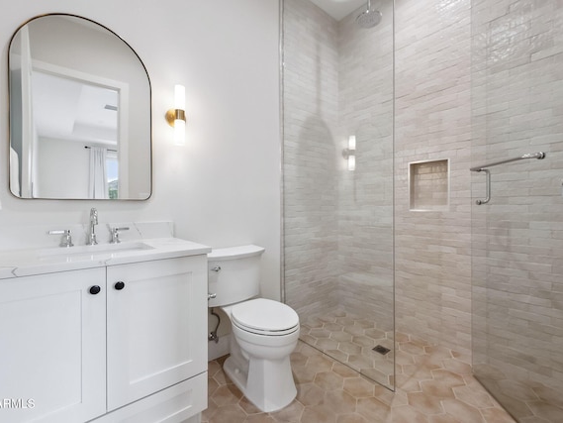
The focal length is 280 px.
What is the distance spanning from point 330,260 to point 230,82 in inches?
60.6

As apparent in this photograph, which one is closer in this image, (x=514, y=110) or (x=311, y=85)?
(x=514, y=110)

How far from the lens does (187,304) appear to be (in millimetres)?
1290

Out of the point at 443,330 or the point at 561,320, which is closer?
the point at 561,320

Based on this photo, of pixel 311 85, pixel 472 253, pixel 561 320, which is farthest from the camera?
pixel 311 85

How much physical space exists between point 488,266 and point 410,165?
92cm

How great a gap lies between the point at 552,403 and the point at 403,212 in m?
1.35

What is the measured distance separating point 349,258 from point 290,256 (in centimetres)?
50

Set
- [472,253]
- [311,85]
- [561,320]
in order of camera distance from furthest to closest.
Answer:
[311,85] → [472,253] → [561,320]

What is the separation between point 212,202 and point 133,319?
0.95 m

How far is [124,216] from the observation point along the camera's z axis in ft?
5.24

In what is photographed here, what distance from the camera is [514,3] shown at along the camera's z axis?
4.95 feet

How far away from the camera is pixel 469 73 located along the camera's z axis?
1922mm

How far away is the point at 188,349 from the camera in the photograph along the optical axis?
1.30 meters

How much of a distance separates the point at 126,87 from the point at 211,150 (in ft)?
1.96

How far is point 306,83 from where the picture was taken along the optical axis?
2.24 meters

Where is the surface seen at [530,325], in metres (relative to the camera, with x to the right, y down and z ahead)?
(1.30, 0.59, 1.45)

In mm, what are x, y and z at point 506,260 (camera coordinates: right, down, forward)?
(1287, 277, 1594)

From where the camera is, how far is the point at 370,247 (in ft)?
6.09

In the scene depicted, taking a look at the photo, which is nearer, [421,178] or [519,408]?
[519,408]

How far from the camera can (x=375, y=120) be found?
1.76 metres

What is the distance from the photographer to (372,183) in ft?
5.94

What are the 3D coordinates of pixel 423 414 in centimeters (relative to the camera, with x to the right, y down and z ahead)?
(73, 104, 143)
